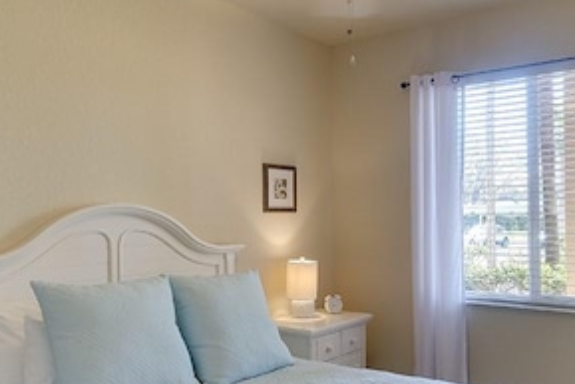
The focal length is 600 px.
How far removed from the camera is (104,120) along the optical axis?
295 cm

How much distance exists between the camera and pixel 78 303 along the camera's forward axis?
2255 millimetres

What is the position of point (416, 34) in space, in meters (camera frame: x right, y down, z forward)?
(0.86, -1.03, 3.94)

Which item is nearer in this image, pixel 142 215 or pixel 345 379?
pixel 345 379

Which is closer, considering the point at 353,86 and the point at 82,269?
the point at 82,269

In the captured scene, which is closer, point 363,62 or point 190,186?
point 190,186

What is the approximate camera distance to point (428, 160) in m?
3.72

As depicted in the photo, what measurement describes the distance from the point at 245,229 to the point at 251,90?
0.86 m

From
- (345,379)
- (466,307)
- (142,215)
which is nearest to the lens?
(345,379)

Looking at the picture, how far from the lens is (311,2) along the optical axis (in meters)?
3.58

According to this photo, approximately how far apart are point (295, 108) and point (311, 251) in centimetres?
99

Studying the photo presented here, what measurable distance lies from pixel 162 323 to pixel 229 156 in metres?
1.40

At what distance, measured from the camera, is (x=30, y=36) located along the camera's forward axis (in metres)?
2.69

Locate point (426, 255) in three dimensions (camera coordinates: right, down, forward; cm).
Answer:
(89, 40, 370)

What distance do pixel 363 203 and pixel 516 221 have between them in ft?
3.54

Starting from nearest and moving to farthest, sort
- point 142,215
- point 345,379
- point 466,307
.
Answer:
point 345,379
point 142,215
point 466,307

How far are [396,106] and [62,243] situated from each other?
2.33 metres

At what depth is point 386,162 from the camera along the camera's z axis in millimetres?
4057

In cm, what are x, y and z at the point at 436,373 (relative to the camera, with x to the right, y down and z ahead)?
(94, 113, 363)

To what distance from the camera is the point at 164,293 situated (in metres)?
2.52

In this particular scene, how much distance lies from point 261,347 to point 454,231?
1.56 meters

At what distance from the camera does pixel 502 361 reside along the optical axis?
11.5 ft

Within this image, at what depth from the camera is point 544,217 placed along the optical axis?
11.1 ft
